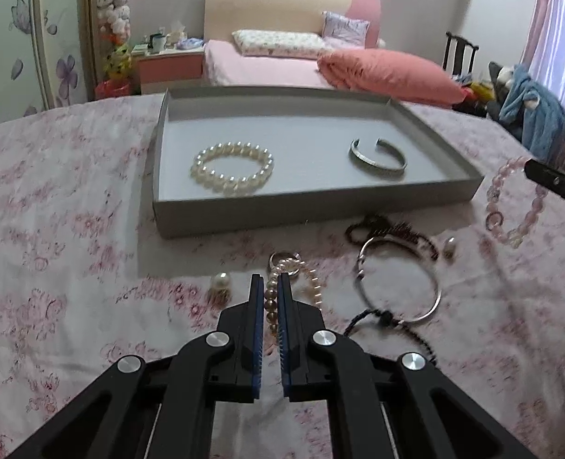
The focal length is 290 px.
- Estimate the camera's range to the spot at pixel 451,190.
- 25.0 centimeters
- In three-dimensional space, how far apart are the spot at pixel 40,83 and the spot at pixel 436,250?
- 165.0 centimeters
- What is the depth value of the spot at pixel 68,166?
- 22.7 centimeters
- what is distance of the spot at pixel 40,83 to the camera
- 89.1 centimeters
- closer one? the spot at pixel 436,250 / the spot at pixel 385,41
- the spot at pixel 436,250
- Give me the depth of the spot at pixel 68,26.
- 101.4 centimeters
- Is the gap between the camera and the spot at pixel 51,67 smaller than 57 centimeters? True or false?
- false
